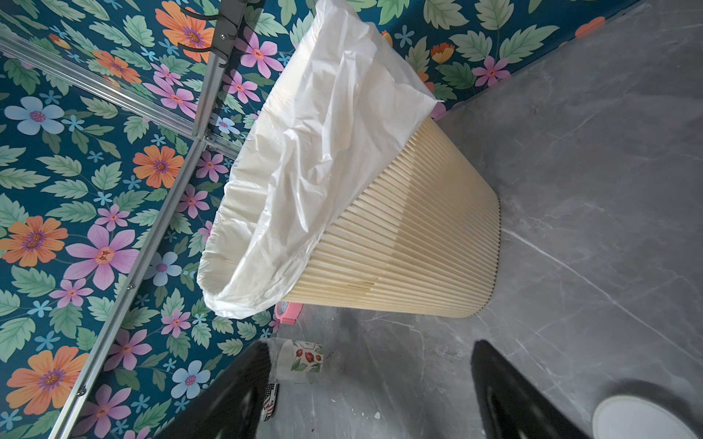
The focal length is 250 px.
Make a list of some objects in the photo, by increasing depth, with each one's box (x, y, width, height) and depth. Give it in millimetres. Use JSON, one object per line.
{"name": "white plastic bag", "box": [197, 0, 240, 319], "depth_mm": 147}
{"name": "beige ribbed trash can", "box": [284, 118, 216, 200], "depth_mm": 223}
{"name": "clear plastic cup", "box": [266, 338, 62, 46], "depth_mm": 429}

